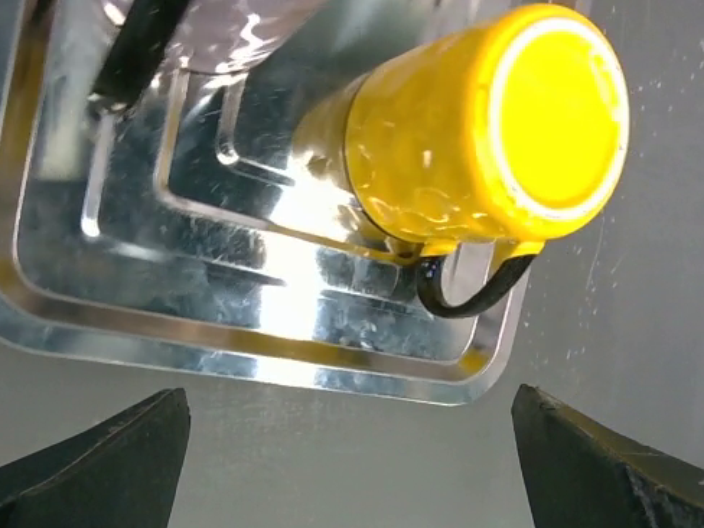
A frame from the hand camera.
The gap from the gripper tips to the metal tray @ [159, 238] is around 4.8 inches.
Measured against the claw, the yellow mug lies right.
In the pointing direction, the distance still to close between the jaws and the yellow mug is 3.4 inches.
